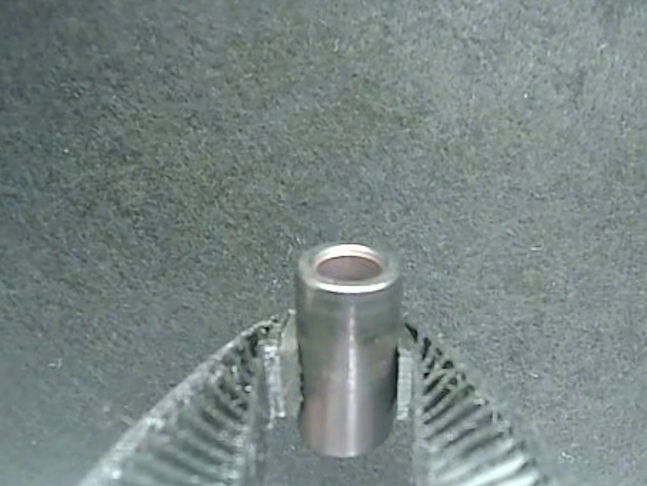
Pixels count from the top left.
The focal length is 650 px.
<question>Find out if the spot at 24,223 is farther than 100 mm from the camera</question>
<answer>Yes.</answer>
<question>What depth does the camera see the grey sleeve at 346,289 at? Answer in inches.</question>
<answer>The camera is 4.3 in from the grey sleeve at 346,289.</answer>
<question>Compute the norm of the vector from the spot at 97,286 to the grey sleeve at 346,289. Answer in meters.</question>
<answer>Around 0.091 m.</answer>
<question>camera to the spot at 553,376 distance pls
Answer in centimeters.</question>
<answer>I'd say 16.5 cm.</answer>
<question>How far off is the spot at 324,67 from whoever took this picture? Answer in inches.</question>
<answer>6.5 in or so.</answer>
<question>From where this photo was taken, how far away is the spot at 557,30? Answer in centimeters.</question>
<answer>It's about 16.2 cm away.</answer>
